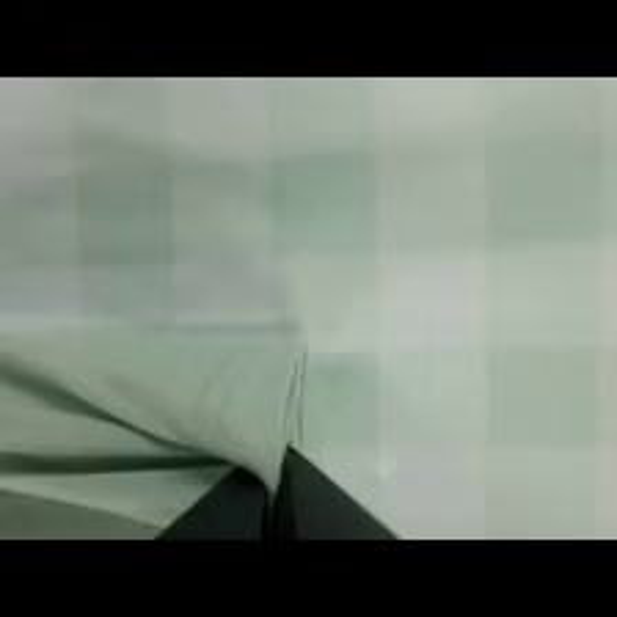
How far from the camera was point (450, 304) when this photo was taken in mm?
248

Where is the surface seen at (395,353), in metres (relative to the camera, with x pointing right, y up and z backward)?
(0.051, -0.004, -0.253)

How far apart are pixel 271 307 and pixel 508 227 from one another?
97 millimetres

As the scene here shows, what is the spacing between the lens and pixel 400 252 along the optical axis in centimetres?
24.8

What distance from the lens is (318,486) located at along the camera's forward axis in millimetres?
161

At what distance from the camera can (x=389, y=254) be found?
0.25 m

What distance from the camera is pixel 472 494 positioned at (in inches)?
9.93

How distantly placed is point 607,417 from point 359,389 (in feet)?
0.31

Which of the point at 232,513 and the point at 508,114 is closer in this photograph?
the point at 232,513

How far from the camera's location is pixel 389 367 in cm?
25.3

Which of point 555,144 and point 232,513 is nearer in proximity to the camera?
point 232,513

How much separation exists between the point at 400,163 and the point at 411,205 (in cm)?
1.6

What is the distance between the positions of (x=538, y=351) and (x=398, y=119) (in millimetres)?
105

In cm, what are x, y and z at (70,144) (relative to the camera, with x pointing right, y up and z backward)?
(-8.1, 8.2, -26.1)

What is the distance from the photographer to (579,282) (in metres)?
0.24

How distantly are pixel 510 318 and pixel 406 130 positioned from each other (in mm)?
83

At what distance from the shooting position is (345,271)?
25.2cm

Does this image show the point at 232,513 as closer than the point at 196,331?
Yes

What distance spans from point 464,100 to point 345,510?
0.558ft

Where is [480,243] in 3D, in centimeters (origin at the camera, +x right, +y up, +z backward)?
(8.2, 3.8, -24.4)

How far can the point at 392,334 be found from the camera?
252mm
